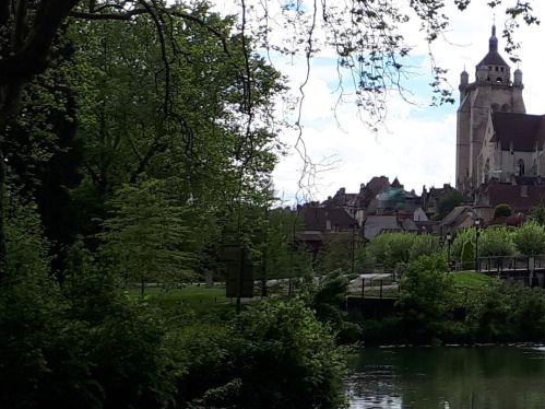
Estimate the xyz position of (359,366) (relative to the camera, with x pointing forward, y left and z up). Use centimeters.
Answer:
(3495, -178, -332)

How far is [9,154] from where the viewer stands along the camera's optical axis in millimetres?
22852

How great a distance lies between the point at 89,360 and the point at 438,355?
2482 centimetres

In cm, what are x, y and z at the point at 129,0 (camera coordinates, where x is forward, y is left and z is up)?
(1802, 146, 211)

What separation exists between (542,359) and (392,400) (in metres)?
13.6

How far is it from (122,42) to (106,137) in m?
4.54

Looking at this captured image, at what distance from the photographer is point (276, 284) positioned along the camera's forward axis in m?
43.1

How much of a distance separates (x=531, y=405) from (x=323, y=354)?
4.40 m

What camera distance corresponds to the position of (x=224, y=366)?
68.0 feet

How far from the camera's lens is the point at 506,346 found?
46.4m

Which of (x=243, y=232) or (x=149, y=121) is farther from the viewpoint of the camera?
(x=149, y=121)

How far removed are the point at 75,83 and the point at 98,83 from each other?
183 inches

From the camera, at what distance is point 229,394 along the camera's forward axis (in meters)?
20.1

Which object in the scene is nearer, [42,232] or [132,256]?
[42,232]

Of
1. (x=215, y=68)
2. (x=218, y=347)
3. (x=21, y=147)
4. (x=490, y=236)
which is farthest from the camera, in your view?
(x=490, y=236)

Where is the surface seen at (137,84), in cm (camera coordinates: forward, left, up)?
(3378, 260, 233)

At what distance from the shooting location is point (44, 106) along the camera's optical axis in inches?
864

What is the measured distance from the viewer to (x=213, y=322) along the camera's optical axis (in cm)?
2166

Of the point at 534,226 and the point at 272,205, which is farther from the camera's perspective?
the point at 534,226

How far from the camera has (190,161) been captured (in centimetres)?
1817

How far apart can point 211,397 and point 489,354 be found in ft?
73.1

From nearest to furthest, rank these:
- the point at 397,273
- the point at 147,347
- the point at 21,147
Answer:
the point at 147,347 < the point at 21,147 < the point at 397,273

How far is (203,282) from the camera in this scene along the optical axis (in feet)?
175
